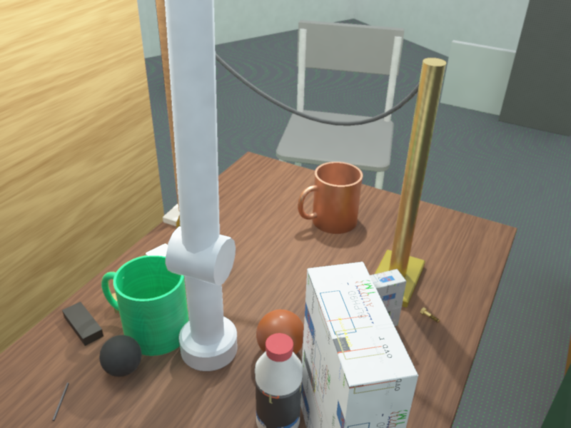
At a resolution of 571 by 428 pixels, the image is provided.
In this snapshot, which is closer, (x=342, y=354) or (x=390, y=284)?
(x=342, y=354)

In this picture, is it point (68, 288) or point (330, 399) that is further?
point (68, 288)

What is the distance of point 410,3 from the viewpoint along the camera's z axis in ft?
15.032

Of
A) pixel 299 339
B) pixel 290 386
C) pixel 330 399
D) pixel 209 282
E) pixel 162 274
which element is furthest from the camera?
pixel 162 274

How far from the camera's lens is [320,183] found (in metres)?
0.971

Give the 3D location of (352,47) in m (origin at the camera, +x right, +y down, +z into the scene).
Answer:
(0.269, -0.673, 2.292)

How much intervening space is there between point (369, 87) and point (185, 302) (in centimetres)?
335.5

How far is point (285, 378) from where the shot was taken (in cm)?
62.5

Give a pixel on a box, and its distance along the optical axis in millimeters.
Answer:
(352,354), 498 millimeters

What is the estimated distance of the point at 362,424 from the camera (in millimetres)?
508

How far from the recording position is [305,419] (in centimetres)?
69.6

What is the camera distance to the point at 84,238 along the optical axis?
126.9 centimetres

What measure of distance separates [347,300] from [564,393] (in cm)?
77.2

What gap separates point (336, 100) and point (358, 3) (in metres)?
1.820

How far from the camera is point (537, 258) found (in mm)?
2420

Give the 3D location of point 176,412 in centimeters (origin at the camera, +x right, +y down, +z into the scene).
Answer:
(-13.5, 24.7, 70.6)

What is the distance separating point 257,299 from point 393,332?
38.1 cm

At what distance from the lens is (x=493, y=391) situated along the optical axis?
1854 millimetres
